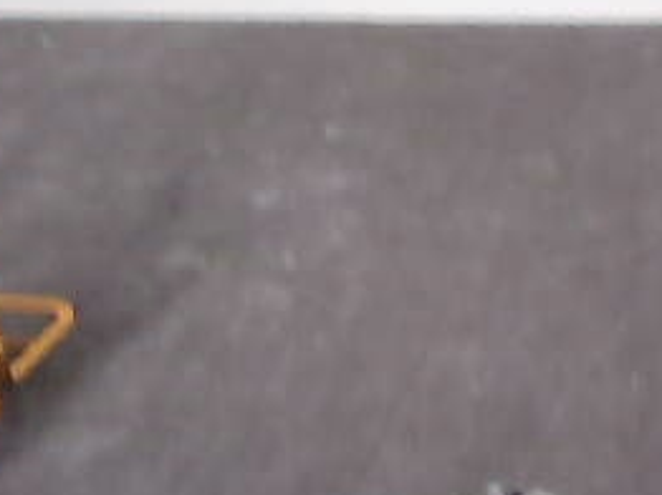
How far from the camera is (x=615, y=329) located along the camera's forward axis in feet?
1.349

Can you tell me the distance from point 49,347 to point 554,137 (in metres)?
0.270

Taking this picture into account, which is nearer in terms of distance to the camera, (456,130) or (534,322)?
(534,322)

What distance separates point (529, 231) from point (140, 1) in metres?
0.403

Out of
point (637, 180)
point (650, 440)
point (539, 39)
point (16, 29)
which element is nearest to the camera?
point (650, 440)

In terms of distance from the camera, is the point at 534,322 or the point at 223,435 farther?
the point at 534,322

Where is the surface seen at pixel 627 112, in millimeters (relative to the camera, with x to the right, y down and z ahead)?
(157, -73, 593)

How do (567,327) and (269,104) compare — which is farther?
(269,104)

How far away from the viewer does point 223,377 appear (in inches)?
16.00

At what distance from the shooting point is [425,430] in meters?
0.368

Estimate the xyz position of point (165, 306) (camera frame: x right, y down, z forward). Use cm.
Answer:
(-6.3, 2.3, 45.5)

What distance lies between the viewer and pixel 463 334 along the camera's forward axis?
1.369 ft

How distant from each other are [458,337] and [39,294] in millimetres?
169

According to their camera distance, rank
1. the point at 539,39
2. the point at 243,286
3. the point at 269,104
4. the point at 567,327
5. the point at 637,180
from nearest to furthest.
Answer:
the point at 567,327 < the point at 243,286 < the point at 637,180 < the point at 269,104 < the point at 539,39

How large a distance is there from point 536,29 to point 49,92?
11.59 inches

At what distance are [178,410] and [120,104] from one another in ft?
0.961

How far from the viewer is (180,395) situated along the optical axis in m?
0.399

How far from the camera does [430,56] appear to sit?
2.266 ft

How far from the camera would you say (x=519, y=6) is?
0.747m

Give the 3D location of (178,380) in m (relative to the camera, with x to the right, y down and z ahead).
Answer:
(-0.053, 0.047, 0.409)

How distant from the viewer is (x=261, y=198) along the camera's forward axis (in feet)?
1.744

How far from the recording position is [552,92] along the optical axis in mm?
627

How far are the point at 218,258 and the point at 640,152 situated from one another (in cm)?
21.2
